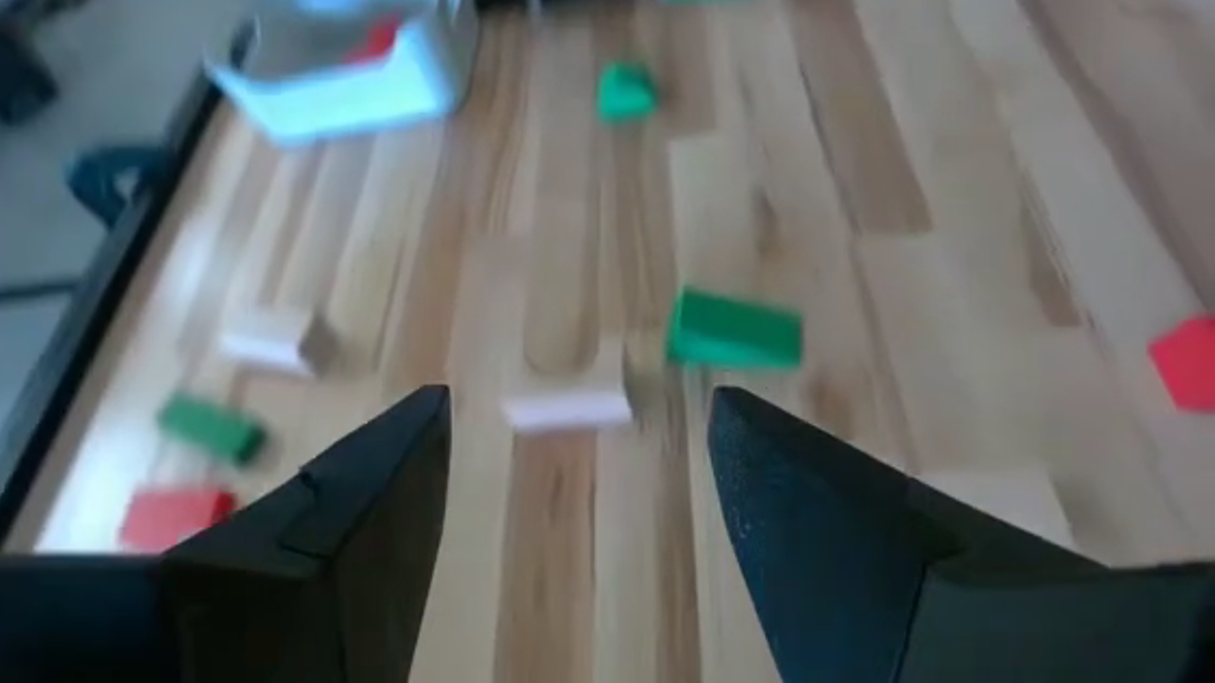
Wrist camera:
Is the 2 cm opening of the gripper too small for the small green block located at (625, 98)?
Yes
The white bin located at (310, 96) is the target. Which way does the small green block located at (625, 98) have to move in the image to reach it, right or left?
Left
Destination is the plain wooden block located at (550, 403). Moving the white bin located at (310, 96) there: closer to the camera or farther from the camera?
Closer
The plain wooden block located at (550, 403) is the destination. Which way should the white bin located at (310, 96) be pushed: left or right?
Right
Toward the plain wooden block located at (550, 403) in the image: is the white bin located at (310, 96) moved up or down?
Down
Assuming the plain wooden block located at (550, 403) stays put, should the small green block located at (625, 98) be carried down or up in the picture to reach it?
Down
